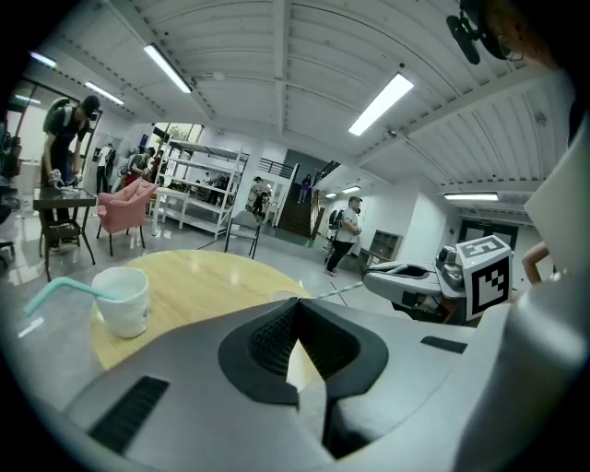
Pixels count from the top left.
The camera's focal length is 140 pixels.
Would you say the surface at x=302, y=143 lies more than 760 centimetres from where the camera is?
No.
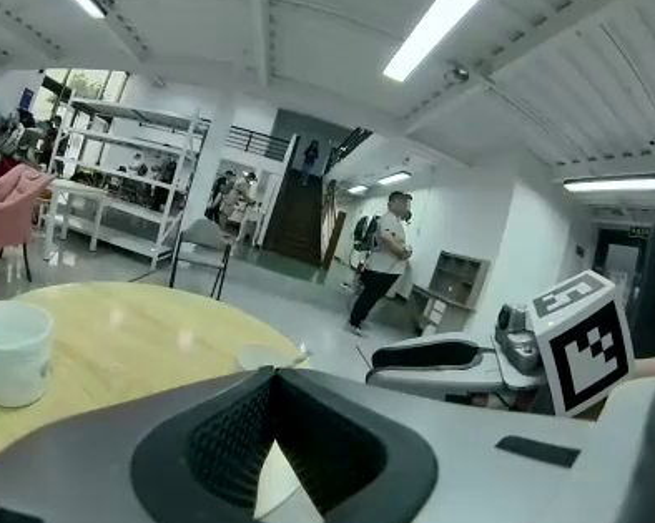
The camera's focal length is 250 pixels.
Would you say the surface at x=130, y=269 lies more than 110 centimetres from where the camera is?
Yes.
